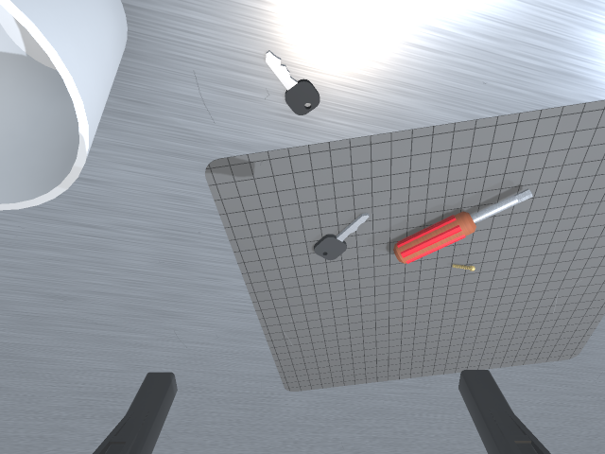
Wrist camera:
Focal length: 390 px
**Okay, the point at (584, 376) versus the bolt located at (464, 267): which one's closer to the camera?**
The bolt located at (464, 267) is the nearer one.

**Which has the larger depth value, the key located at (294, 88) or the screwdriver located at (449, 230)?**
The screwdriver is the farther one.

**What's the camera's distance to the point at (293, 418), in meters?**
0.538 m from the camera.

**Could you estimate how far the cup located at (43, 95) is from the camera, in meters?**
Around 0.197 m.

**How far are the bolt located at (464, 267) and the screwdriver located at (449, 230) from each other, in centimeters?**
Looks like 6.5 cm.

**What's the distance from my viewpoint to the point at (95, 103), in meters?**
The point at (95, 103) sits about 0.140 m away.

